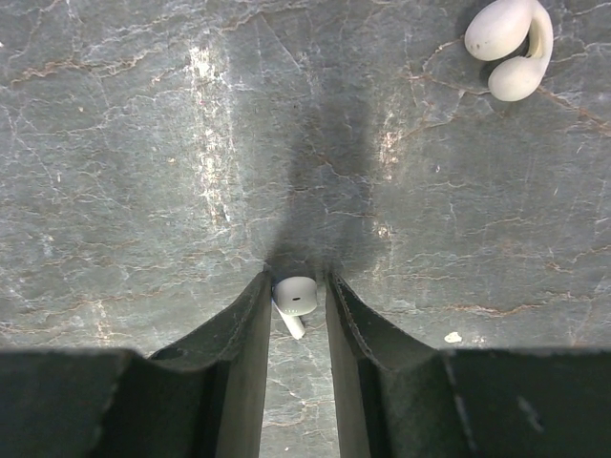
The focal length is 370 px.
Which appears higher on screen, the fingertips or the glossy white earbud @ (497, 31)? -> The glossy white earbud @ (497, 31)
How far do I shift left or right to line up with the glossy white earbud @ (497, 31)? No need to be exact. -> Right 5 centimeters
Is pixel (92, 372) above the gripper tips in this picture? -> No
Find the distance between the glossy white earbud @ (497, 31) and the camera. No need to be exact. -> 10 centimeters
